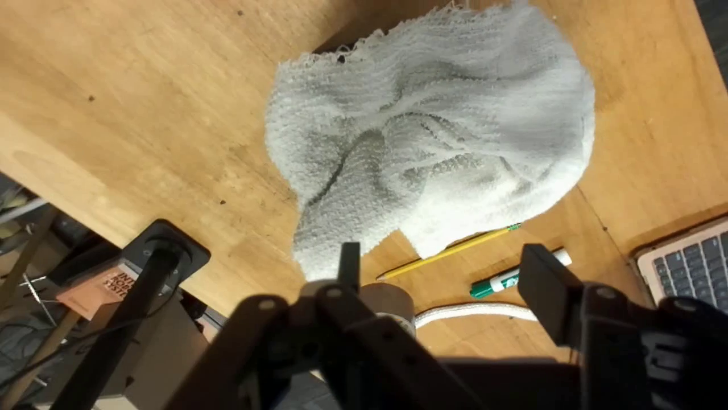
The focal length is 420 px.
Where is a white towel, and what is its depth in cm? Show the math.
Pixel: (430, 123)
Endpoints: (289, 182), (590, 78)
Apparent size = sqrt((590 - 289)**2 + (182 - 78)**2) = 318 px
Actual size ~ 18.2 cm
Depth = focal length * actual size / apparent size = 420 * 18.2 / 318 = 24.0 cm
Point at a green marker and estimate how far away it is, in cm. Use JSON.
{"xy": [484, 288], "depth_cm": 50.8}
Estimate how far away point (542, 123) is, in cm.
22.9
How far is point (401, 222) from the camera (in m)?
0.252
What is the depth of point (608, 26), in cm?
34.4
